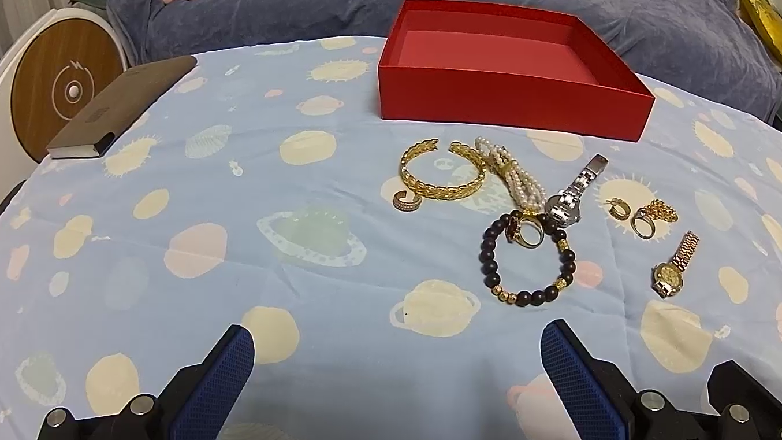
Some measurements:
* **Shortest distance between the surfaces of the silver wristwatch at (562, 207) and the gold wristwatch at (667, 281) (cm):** 6 cm
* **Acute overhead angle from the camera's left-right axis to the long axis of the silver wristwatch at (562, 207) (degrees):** 38 deg
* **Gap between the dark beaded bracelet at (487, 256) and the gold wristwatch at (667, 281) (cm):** 6 cm
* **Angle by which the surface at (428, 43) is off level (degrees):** 3 deg
